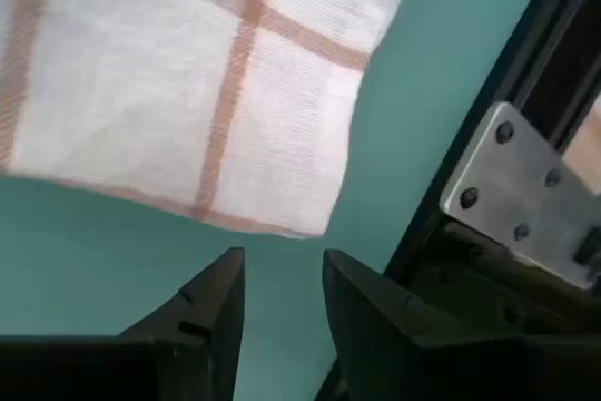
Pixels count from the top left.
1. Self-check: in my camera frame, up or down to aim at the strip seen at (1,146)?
up
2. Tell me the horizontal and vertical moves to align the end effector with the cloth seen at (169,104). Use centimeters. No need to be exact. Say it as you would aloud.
three centimetres to the left; five centimetres up
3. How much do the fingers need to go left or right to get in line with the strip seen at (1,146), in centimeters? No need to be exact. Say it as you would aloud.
seven centimetres to the left
